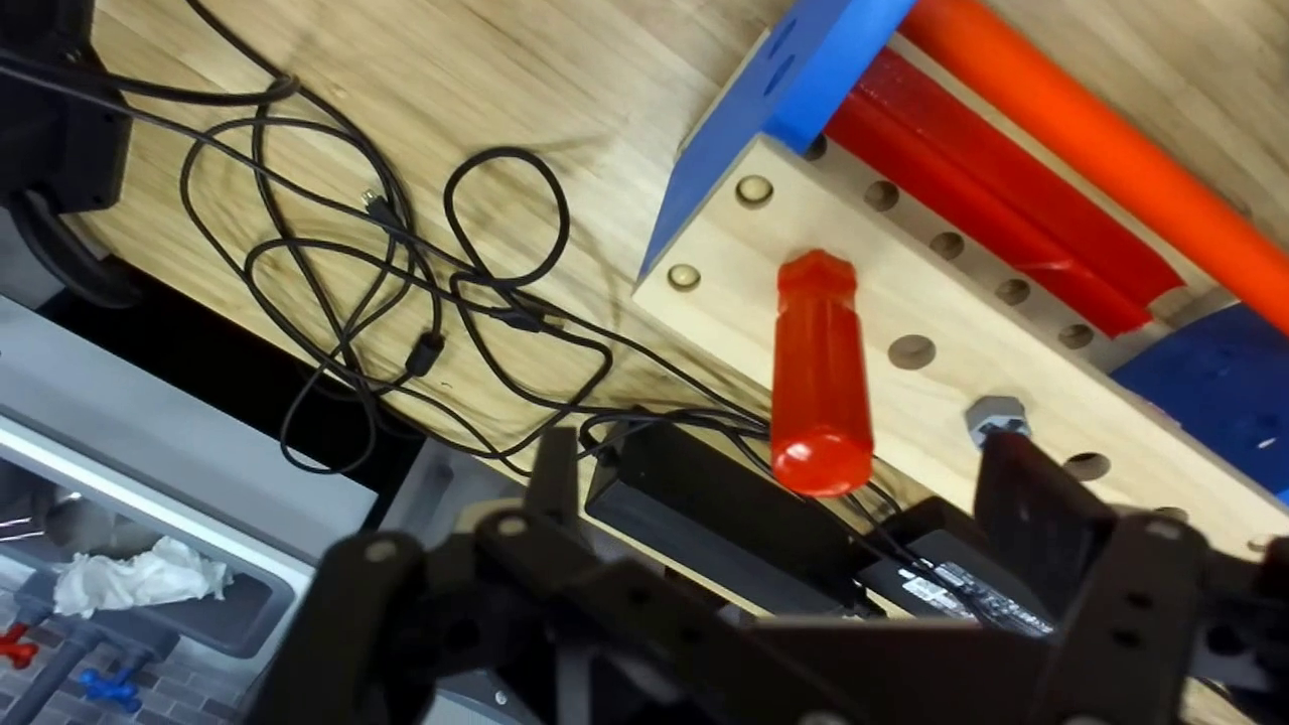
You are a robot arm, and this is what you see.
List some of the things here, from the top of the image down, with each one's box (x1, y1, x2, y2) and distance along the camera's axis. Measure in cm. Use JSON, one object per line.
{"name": "orange tube", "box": [900, 0, 1289, 335], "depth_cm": 22.8}
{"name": "black cable", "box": [0, 0, 768, 475], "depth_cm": 39.6}
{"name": "red faucet handle", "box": [770, 250, 874, 497], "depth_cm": 16.6}
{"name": "toy kitchen sink", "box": [0, 296, 378, 725], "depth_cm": 52.2}
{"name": "crumpled white tissue", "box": [53, 537, 233, 617], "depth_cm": 59.8}
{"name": "blue faucet handle", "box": [79, 668, 142, 713], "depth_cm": 65.0}

